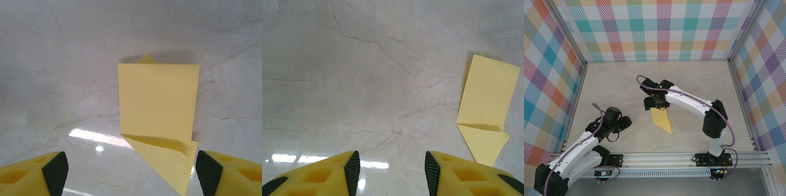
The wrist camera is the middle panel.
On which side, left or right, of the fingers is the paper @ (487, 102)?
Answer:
Right.
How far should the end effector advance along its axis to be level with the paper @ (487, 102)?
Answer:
15.0 centimeters.
